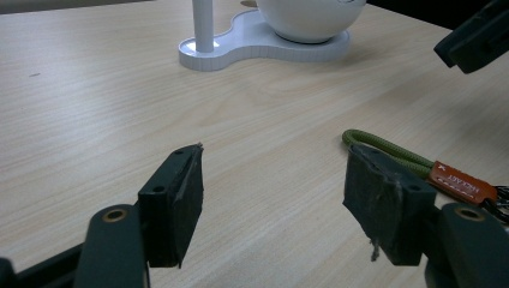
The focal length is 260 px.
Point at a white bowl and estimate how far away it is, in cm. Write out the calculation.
Location: (306, 21)
Opposite edges: (267, 21), (353, 21)
Apparent size = 353 − 267 = 86 px
Physical size ≈ 9.9 cm
Distance = focal length × physical size / apparent size = 260 × 9.9 / 86 = 29.9 cm
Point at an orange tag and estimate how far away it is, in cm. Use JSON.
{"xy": [468, 189], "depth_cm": 17.3}
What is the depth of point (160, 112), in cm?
21.7
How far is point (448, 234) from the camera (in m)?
0.058
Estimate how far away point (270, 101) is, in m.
0.243
